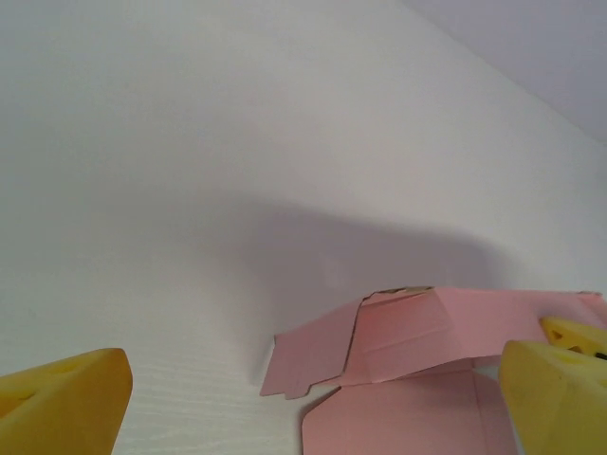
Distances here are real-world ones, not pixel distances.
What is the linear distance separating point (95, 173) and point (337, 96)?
0.227 meters

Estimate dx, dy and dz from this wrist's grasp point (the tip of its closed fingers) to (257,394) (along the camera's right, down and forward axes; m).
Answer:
(-0.029, 0.069, 0.137)

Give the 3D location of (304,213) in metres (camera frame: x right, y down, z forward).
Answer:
(0.003, -0.011, 0.292)

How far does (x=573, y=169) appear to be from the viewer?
1.937 ft

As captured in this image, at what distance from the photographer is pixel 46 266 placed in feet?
0.637

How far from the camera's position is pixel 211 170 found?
26.2 cm

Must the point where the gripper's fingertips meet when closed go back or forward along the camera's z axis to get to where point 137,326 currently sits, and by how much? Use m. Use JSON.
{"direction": "forward", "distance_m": 0.114}

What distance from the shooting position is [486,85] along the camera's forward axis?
1.718 ft

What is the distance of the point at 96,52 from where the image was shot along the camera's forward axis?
245mm

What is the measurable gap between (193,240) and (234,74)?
14.6 centimetres

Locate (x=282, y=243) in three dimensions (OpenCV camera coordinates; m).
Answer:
(-0.014, 0.011, 0.273)

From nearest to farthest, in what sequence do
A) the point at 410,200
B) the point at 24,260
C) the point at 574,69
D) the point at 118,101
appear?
the point at 24,260
the point at 118,101
the point at 410,200
the point at 574,69

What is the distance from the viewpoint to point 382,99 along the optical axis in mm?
391

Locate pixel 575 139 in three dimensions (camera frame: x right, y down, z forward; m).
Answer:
(0.472, -0.151, 0.633)

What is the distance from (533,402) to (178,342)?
0.185 metres

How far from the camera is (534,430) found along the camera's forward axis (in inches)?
3.16

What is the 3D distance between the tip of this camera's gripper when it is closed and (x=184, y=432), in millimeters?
150

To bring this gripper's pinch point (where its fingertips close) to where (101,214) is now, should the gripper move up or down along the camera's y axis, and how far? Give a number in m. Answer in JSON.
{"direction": "up", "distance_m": 0.042}

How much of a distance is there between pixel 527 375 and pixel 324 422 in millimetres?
192

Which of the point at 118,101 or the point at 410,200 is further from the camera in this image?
the point at 410,200

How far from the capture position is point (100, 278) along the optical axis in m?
0.205

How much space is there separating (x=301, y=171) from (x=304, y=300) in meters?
0.104

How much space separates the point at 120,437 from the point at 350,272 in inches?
7.28

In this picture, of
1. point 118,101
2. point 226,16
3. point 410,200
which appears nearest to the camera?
point 118,101

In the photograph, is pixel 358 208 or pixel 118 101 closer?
pixel 118 101

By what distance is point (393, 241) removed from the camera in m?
0.333

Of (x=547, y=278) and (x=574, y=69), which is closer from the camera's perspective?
(x=547, y=278)
